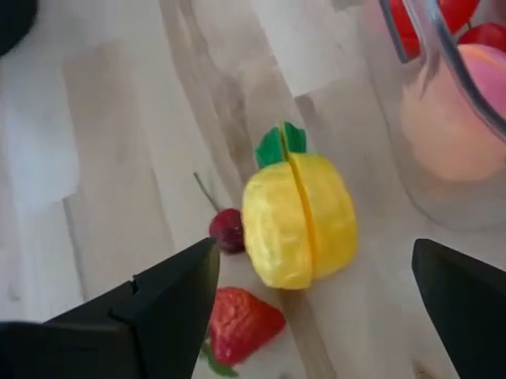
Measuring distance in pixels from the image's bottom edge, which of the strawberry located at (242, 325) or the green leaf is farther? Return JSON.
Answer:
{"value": "the green leaf"}
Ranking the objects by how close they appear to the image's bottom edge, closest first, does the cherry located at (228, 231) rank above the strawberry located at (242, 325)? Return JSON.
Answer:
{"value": "no"}
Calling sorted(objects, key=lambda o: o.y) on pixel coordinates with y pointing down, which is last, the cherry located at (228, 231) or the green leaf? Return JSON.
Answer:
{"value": "the cherry"}
